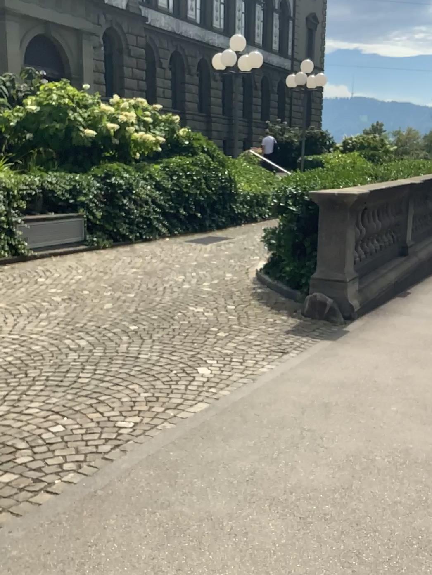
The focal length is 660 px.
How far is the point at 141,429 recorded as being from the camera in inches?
148

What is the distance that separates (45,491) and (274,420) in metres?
1.49

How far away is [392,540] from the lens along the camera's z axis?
2642 millimetres

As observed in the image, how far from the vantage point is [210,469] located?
3246 millimetres

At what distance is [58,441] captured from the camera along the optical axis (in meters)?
3.55

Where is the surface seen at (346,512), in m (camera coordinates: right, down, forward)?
(0.57, 0.99, 2.86)

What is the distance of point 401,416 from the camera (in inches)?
161

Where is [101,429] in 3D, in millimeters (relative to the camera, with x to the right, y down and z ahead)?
(-649, 806, 3727)

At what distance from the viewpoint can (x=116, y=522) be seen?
271 cm

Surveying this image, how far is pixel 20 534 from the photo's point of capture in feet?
8.48

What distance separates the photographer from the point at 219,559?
8.08 ft

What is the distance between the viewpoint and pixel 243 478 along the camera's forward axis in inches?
124

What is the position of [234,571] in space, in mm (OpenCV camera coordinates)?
(68, 1046, 2387)
